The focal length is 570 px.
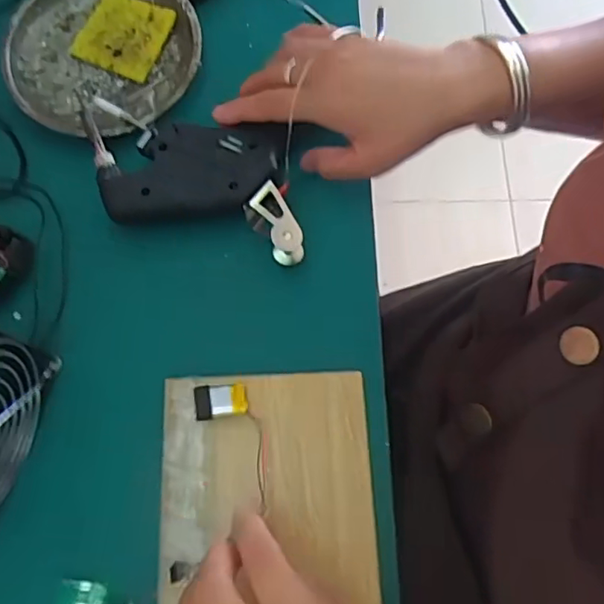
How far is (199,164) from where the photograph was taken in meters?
0.372

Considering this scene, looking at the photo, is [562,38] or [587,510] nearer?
[587,510]

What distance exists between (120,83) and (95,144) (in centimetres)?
7.0

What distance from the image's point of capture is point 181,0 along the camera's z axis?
418mm

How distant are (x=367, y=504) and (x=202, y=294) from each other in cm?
17.3

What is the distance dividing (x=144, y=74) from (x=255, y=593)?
0.361 m

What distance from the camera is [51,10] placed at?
0.430 metres

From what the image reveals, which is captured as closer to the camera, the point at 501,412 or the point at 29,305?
the point at 501,412

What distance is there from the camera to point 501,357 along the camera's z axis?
29.7cm

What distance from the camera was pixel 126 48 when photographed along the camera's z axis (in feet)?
1.392

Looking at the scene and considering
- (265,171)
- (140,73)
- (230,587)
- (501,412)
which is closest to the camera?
(230,587)

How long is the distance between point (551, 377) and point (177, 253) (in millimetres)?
239

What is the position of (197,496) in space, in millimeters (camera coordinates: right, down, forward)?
(-60, 110, 329)

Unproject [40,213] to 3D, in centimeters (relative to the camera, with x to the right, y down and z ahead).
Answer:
(-18.4, -6.3, 39.3)

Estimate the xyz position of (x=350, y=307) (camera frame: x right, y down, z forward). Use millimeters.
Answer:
(33, 3, 395)

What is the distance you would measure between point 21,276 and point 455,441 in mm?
294

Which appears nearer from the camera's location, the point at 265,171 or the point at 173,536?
the point at 173,536

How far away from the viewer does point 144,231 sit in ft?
1.249

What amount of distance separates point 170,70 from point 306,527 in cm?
33.6

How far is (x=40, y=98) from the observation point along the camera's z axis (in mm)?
417

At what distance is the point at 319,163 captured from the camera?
38.3 centimetres

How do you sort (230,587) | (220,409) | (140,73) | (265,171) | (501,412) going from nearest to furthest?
(230,587) < (501,412) < (220,409) < (265,171) < (140,73)

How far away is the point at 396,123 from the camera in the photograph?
0.349m
